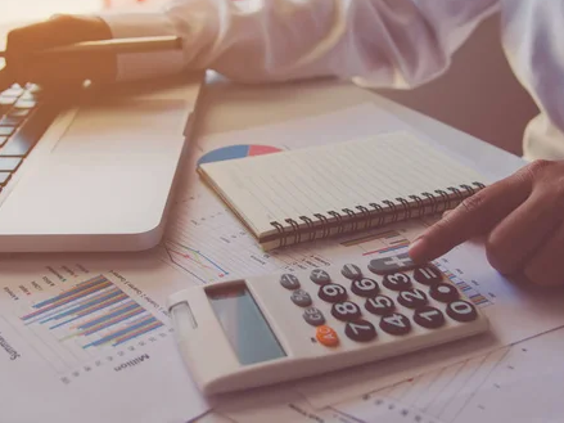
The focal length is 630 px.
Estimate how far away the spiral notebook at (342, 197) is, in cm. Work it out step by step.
Endpoints: (231, 210), (473, 168)
True size: about 17.6 cm
Apparent size = sqrt((473 - 231)^2 + (210 - 168)^2) = 246 px
Distance from the camera = focal length * true size / apparent size = 630 * 17.6 / 246 = 45.1 cm
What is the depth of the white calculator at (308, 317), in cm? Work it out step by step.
Endpoints: (177, 346), (457, 289)
True size: about 14.1 cm
Apparent size = sqrt((457 - 177)^2 + (346 - 289)^2) = 286 px
Distance from the camera = focal length * true size / apparent size = 630 * 14.1 / 286 = 31.1 cm
